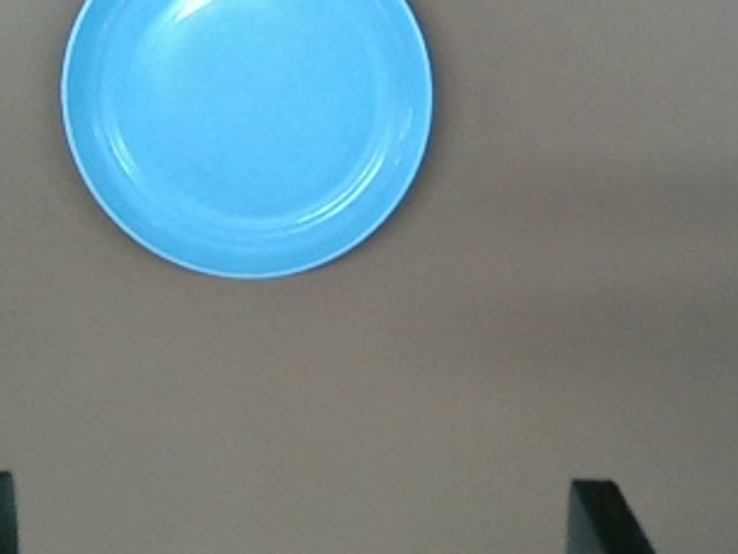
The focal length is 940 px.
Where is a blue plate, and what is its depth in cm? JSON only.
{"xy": [248, 93], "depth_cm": 52.7}
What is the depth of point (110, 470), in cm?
56.9
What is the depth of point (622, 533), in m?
0.128
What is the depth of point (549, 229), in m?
0.548
